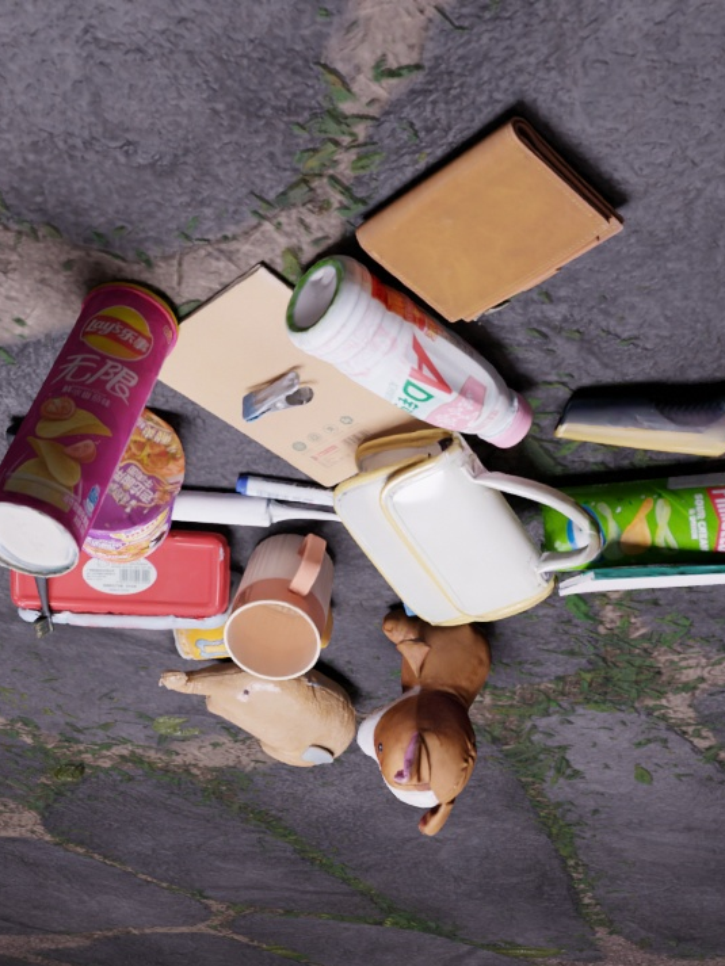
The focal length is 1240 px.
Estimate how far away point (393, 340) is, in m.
0.818
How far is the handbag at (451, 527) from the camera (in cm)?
94.0
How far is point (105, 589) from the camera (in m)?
1.089
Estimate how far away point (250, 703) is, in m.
1.256
